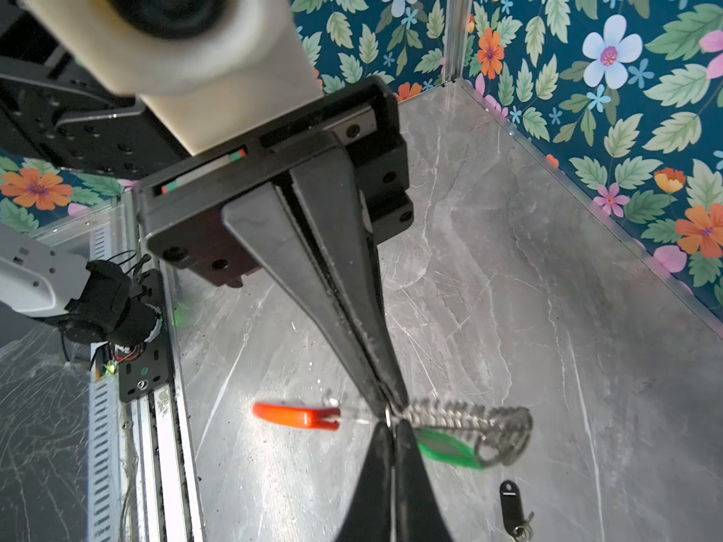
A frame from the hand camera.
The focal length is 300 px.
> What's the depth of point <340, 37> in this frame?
around 61.0 cm
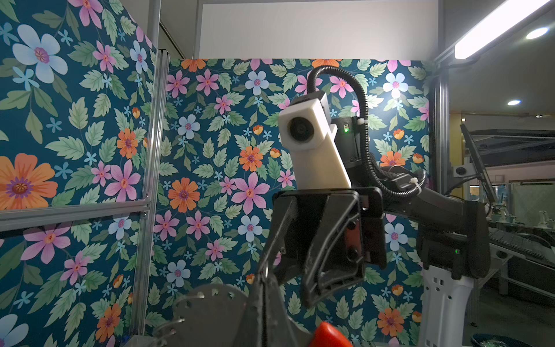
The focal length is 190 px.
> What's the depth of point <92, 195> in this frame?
around 50.7 cm
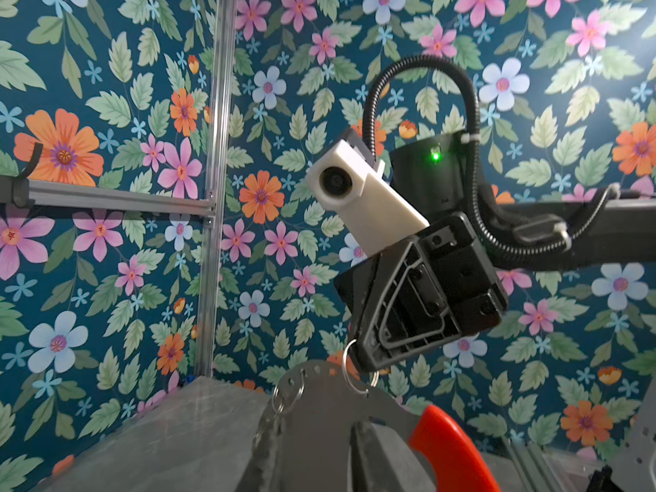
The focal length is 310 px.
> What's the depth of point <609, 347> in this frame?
around 62.2 cm
